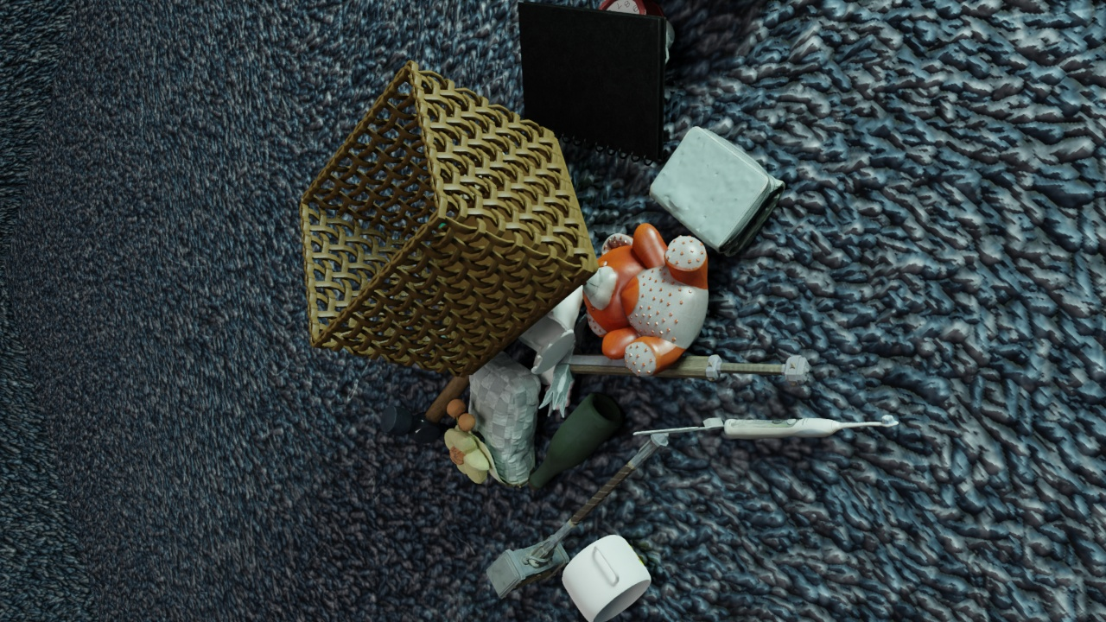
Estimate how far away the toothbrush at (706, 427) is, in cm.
83.0
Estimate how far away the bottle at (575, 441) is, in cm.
102.2
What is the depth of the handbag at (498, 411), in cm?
106.3
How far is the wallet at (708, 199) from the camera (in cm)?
87.2
